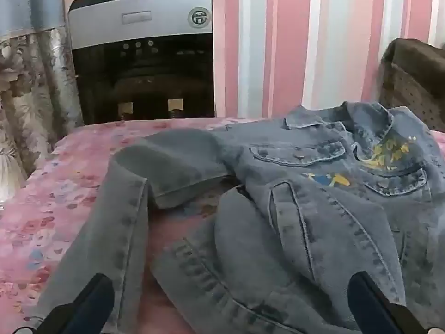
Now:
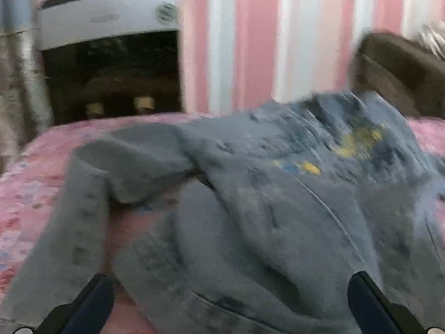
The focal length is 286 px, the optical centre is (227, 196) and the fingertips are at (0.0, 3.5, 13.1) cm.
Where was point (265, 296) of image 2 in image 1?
[300, 305]
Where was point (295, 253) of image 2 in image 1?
[328, 265]
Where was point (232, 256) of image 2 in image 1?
[268, 266]
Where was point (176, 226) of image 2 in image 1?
[215, 234]
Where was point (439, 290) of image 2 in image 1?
out of view
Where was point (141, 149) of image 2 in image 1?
[178, 155]
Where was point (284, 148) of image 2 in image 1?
[316, 158]
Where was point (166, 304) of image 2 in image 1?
[204, 309]
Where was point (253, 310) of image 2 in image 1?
[288, 318]
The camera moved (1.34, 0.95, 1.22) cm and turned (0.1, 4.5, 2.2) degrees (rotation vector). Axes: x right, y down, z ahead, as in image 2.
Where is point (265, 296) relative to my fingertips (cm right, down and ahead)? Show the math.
Same point in image 1: (300, 305)
Lens distortion: too large to triangulate
Depth ~ 15.3 cm
Right of the camera ~ 2.1 cm
Down from the camera ~ 5.6 cm
From the fingertips = (right, down, depth) - fingertips = (2.1, 5.6, 15.3) - (0.0, 3.5, 13.1) = (2.1, 2.1, 2.2) cm
Between the fingers? no
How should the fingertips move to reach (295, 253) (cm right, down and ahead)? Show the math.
Same point in image 1: (328, 265)
Lens distortion: too large to triangulate
Depth ~ 16.2 cm
Right of the camera ~ 4.0 cm
Down from the camera ~ 3.4 cm
From the fingertips = (right, down, depth) - fingertips = (4.0, 3.4, 16.2) - (0.0, 3.5, 13.1) = (4.0, -0.1, 3.1) cm
Between the fingers? no
